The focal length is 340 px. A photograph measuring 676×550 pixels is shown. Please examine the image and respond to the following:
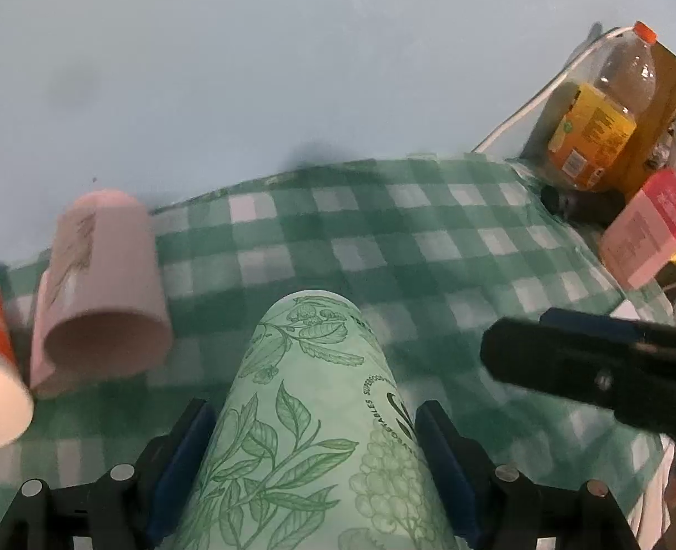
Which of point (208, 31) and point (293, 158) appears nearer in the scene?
point (208, 31)

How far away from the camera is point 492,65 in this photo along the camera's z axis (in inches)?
10.24

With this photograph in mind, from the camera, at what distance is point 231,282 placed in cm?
22.1

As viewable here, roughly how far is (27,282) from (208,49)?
0.223m

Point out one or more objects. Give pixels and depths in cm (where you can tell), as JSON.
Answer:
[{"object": "juice bottle", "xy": [604, 111]}, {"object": "green leaf-print paper cup", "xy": [315, 439], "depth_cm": 7.4}, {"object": "pink cup", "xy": [104, 283], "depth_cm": 13.0}, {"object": "pink box", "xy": [654, 228]}, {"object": "green checked cloth", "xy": [426, 250], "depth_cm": 26.5}]

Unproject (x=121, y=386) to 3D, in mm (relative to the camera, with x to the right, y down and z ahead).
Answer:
(-129, 64, 166)

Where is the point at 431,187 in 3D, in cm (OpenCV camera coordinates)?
(9.0, -8.5, 31.3)

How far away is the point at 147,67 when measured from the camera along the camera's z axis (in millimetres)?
159

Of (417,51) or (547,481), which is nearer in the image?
(547,481)

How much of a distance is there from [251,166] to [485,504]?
0.886 feet

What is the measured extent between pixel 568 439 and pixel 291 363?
225 millimetres

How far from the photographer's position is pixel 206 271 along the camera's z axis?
0.730 feet

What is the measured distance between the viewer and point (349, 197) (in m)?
0.285

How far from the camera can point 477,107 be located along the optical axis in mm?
302

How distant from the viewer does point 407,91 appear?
0.261 metres

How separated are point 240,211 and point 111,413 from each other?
0.174 meters

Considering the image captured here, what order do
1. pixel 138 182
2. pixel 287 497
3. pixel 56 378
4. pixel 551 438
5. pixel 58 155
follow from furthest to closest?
1. pixel 138 182
2. pixel 551 438
3. pixel 58 155
4. pixel 56 378
5. pixel 287 497

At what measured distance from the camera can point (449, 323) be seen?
22.9 centimetres
